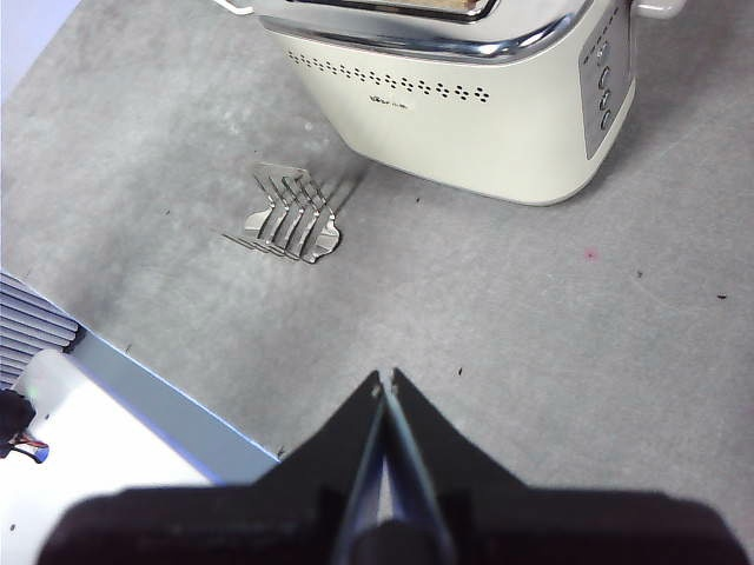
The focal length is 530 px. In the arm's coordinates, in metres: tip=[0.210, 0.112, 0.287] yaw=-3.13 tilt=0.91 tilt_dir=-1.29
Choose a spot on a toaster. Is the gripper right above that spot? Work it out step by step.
Toaster: pixel (498, 99)
Spot straight below the gripper: (518, 513)
Gap right in the image ≈ 0.028 m (as if seen from straight overhead; perspective puts the point's pixel left of the landing spot)
Gap up in the image ≈ 0.215 m
Image right, in the arm's axes = (cos(yaw), sin(yaw)) = (cos(-3.13), sin(-3.13)) = (-1.000, -0.012)
Image up, in the arm's axes = (-sin(yaw), cos(yaw)) = (0.012, -1.000)
Move = gap right × image right + gap up × image up = 0.028 × (-1.000, -0.012) + 0.215 × (0.012, -1.000) = (-0.025, -0.215) m
New position = tip + move = (0.210, 0.112) + (-0.025, -0.215) = (0.185, -0.103) m
Distance to move = √((-0.025)² + (-0.215)²) = 0.216 m
Lined up (within 0.02 m)? 0.216 ≥ 0.02, so no
